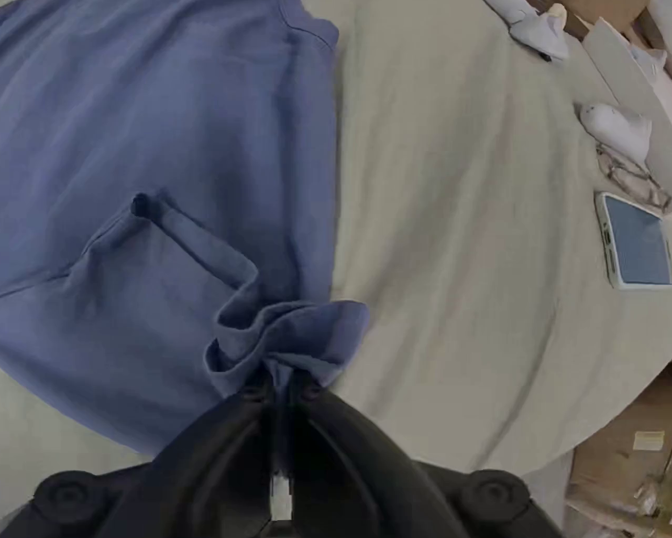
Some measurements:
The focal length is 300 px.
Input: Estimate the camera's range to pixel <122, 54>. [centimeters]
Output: around 13.6 cm
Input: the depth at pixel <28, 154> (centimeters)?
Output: around 12.2 cm
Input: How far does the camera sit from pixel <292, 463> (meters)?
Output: around 0.088 m
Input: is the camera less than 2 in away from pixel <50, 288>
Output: no
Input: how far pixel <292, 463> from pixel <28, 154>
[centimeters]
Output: around 25.8 cm
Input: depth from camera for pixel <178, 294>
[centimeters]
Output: around 13.1 cm
